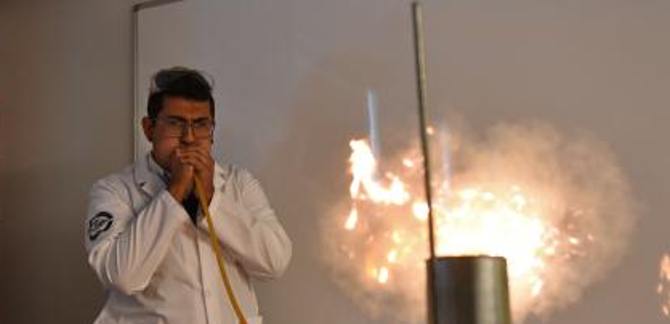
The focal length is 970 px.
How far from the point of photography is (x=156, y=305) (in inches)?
97.3

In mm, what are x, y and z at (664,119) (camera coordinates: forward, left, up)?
(2540, -862, 111)

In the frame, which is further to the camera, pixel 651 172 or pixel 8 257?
pixel 8 257

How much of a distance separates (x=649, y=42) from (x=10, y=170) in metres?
2.27

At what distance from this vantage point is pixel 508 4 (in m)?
2.76

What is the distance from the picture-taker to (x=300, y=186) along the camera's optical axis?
297 cm

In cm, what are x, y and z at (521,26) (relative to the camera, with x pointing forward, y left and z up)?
(273, -53, 38)

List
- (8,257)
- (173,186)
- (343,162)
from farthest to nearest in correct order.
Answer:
(8,257), (343,162), (173,186)

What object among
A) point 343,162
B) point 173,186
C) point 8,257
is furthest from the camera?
point 8,257

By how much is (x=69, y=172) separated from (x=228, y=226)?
1190 mm

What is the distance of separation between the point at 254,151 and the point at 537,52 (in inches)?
37.0

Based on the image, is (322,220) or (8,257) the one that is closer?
(322,220)

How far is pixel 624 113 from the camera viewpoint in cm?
258

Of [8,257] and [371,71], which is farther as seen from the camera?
[8,257]

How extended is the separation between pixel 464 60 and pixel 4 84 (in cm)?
181

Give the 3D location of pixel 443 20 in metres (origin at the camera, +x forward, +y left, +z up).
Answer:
(2.85, -0.32, 0.42)

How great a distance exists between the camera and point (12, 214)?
11.5 feet

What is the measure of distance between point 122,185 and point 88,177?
77 centimetres

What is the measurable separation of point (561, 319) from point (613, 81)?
2.15ft

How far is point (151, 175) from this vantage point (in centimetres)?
263

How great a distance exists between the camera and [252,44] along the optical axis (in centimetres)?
313

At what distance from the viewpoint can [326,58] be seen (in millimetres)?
2988

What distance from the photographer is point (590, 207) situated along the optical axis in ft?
8.42
